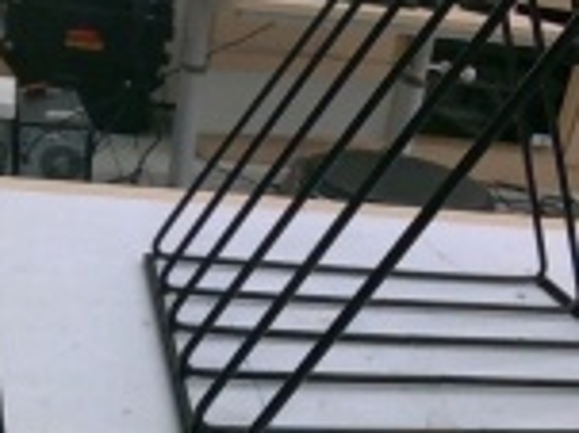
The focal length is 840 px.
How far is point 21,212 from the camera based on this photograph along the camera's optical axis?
390mm

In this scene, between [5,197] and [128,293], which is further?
[5,197]

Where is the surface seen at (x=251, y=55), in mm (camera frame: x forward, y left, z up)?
(2630, 124, 493)

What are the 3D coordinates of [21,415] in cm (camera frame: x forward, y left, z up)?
(23.9, 8.0, -5.9)

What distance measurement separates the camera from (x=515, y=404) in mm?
292

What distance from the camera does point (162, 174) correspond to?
8.218 ft

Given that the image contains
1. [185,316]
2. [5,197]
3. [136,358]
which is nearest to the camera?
[136,358]

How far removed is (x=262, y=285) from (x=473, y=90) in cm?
264.8

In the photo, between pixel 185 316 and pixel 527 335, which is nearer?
pixel 185 316

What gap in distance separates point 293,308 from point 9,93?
4.593 ft

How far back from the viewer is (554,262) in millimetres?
440

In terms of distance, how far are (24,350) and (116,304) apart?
50 mm

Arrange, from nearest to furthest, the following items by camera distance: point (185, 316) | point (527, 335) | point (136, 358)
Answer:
point (136, 358) → point (185, 316) → point (527, 335)

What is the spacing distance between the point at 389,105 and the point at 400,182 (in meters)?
0.811

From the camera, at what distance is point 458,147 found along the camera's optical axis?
292.5cm

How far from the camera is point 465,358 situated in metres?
0.320

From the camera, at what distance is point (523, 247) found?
1.484 feet

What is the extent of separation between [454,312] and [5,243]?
19.5 cm

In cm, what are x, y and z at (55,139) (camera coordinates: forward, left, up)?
(165.0, 46.8, 15.2)

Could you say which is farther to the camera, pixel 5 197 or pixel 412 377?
pixel 5 197

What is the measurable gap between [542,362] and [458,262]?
0.097 meters

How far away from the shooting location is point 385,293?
1.203 ft

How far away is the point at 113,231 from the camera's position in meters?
0.383
